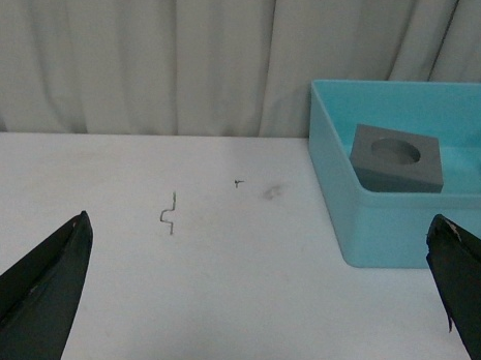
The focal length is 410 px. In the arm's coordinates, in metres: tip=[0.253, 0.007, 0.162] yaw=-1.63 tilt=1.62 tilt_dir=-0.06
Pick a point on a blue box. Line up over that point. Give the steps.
Blue box: at (360, 218)
Where the gripper would land: below the image
Error right in the image ≈ 0.130 m
Error up in the image ≈ 0.209 m
Image right, in the arm's axes = (cos(yaw), sin(yaw)) = (cos(-1.63), sin(-1.63)) = (-0.059, -0.998)
Image up, in the arm's axes = (-sin(yaw), cos(yaw)) = (0.998, -0.059)
Move = error right · image right + error up · image up = 0.130 · (-0.059, -0.998) + 0.209 · (0.998, -0.059) = (0.201, -0.142) m
Target = tip + move = (0.253, 0.007) + (0.201, -0.142) = (0.454, -0.135) m
Length of the move = √(0.201² + (-0.142)²) = 0.246 m
Already lined up (within 0.02 m)? 0.246 ≥ 0.02, so no
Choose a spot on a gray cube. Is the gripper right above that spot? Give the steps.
Gray cube: at (392, 159)
Where the gripper would land: below the image
Error right in the image ≈ 0.190 m
Error up in the image ≈ 0.294 m
Image right, in the arm's axes = (cos(yaw), sin(yaw)) = (cos(-1.63), sin(-1.63)) = (-0.059, -0.998)
Image up, in the arm's axes = (-sin(yaw), cos(yaw)) = (0.998, -0.059)
Move = error right · image right + error up · image up = 0.190 · (-0.059, -0.998) + 0.294 · (0.998, -0.059) = (0.282, -0.207) m
Target = tip + move = (0.253, 0.007) + (0.282, -0.207) = (0.535, -0.200) m
Length of the move = √(0.282² + (-0.207)²) = 0.350 m
Lined up (within 0.02 m)? 0.350 ≥ 0.02, so no
